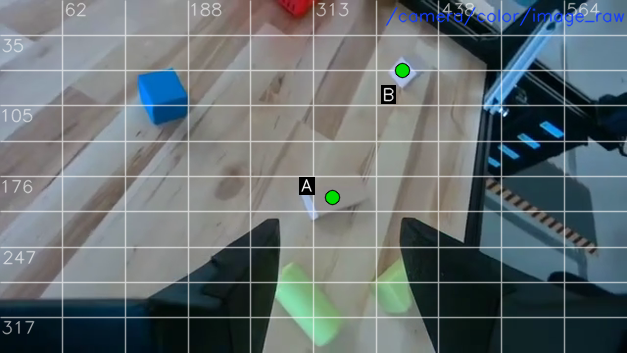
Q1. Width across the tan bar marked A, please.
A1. 2.9 centimeters

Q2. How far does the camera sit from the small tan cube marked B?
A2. 40.6 centimeters

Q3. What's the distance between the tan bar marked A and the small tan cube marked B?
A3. 21.2 centimeters

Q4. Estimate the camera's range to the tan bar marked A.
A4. 29.8 centimeters

